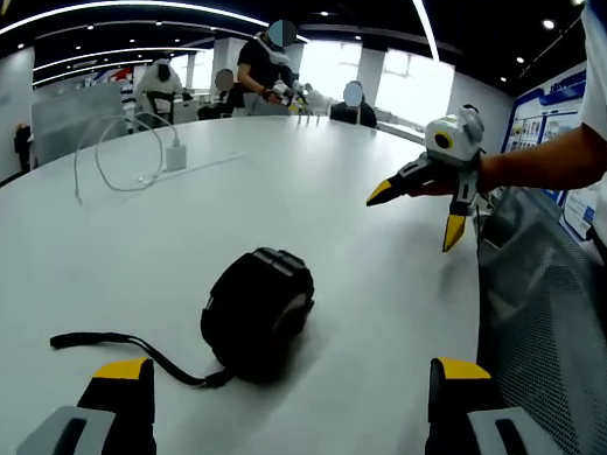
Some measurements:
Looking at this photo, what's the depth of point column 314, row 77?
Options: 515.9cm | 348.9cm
515.9cm
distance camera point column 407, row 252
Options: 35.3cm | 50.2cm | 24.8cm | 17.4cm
35.3cm
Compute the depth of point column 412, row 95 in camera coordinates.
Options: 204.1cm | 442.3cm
442.3cm
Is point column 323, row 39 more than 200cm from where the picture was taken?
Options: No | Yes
Yes
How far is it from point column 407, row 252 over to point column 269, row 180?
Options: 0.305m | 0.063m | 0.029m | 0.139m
0.305m
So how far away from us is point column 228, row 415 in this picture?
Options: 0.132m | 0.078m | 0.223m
0.132m
